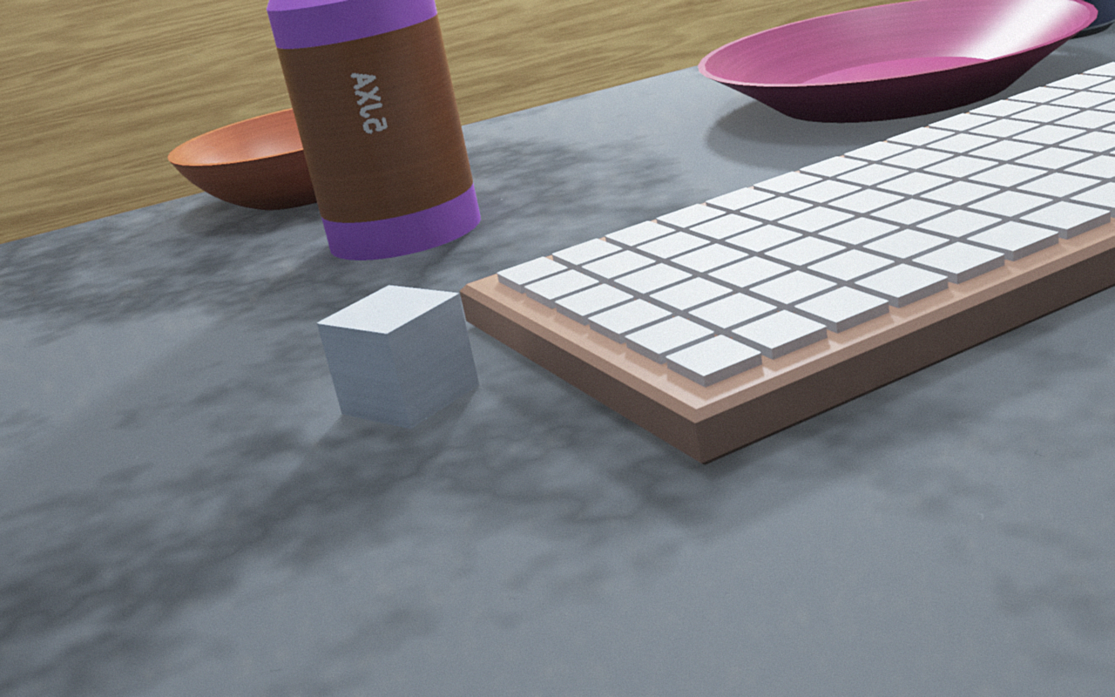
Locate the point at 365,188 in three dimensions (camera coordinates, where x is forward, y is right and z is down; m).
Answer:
(0.459, -0.071, -0.059)

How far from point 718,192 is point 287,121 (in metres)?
0.259

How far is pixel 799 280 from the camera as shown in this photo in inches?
12.79

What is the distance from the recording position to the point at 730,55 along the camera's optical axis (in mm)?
599

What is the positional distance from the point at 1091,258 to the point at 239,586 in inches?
8.75

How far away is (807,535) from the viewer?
24.5 centimetres

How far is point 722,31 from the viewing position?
3.457 ft

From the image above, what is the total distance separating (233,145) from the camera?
2.021ft

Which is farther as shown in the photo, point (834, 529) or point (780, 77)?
point (780, 77)

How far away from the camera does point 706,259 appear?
0.353 m

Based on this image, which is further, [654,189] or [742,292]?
[654,189]

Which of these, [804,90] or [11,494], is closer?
[11,494]

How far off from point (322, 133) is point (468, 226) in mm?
65

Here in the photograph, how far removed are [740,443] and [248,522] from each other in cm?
11.6

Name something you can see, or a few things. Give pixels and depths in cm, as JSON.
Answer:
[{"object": "block", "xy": [399, 355], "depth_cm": 31.9}]

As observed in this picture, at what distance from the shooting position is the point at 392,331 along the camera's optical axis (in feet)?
1.036

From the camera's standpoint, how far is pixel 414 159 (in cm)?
45.8

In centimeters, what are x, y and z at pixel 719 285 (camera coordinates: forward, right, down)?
(33.8, 4.4, -1.7)
